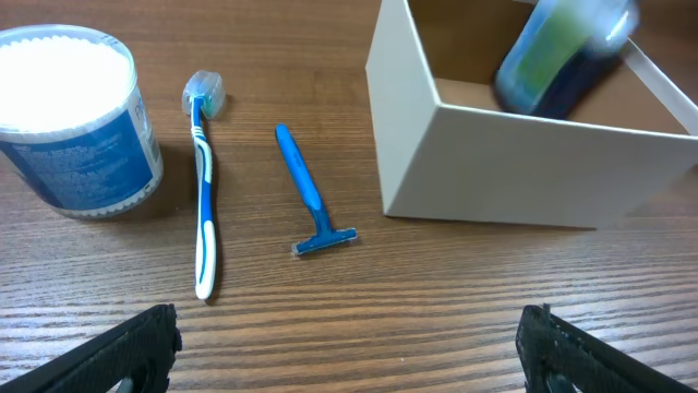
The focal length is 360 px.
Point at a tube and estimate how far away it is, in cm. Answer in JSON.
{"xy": [556, 60], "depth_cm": 28.7}
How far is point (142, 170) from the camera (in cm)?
21.7
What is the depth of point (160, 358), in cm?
8.8
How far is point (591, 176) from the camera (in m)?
0.235
